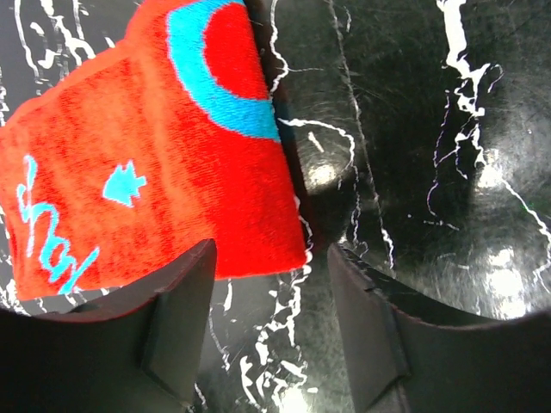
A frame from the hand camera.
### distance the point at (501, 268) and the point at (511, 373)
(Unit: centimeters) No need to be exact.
That's roughly 12 centimeters.

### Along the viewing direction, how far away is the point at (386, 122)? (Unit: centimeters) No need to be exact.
That's 14 centimeters.

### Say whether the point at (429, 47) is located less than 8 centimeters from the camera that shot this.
No.

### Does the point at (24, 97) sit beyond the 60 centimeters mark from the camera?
No.

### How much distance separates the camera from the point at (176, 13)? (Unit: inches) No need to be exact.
I'd estimate 6 inches.

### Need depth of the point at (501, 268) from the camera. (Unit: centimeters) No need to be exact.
I'd say 14 centimeters.

